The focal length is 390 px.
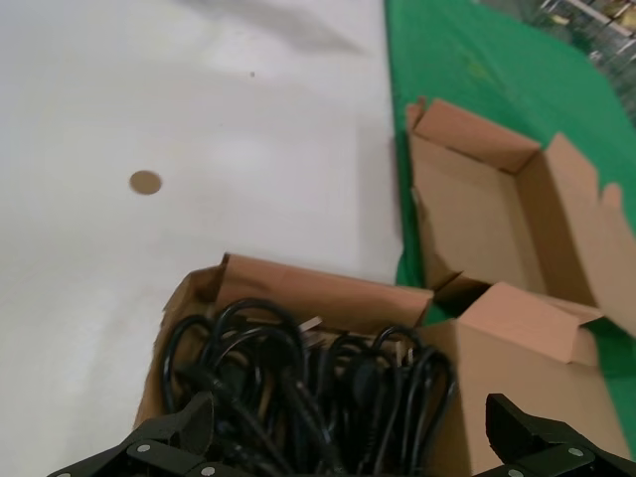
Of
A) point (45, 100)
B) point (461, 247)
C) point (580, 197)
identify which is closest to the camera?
point (45, 100)

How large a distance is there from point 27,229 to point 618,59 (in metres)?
4.957

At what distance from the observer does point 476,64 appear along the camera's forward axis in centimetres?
69.2

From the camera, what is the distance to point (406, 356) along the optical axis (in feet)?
1.044

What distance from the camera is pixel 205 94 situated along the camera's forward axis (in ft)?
1.384

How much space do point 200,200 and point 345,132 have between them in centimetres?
20.7

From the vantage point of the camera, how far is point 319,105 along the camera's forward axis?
1.584 ft

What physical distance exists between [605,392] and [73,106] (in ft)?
1.988

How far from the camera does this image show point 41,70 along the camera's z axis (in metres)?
0.363

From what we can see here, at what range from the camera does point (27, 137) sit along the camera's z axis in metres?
0.324

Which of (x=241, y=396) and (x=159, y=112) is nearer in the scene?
(x=241, y=396)

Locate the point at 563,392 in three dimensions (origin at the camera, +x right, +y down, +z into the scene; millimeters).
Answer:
(242, 150, 382)

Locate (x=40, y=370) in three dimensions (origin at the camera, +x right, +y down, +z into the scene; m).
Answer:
(-0.180, 0.083, 0.247)

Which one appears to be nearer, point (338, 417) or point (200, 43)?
point (338, 417)

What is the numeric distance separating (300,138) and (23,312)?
0.303 metres

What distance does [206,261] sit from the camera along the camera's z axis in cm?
32.6

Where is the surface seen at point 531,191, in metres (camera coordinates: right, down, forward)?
(0.283, -0.066, 0.518)

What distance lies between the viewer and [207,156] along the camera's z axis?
0.382 m

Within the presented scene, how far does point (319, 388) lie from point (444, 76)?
1.806ft

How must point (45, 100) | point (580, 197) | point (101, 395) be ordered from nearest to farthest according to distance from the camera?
1. point (101, 395)
2. point (45, 100)
3. point (580, 197)

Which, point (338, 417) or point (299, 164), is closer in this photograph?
point (338, 417)

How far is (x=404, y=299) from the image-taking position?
0.321m

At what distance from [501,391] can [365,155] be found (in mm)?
286
